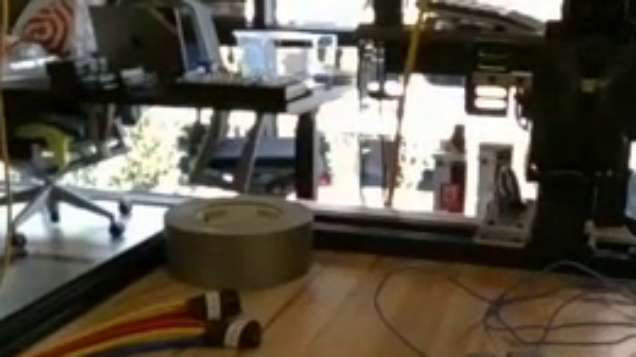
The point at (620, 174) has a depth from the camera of 0.71 m.
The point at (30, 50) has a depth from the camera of 2.82 m.
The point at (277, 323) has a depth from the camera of 0.62 m.
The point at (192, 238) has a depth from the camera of 0.70 m.
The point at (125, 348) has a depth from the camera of 0.57 m.
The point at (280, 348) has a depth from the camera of 0.57 m.
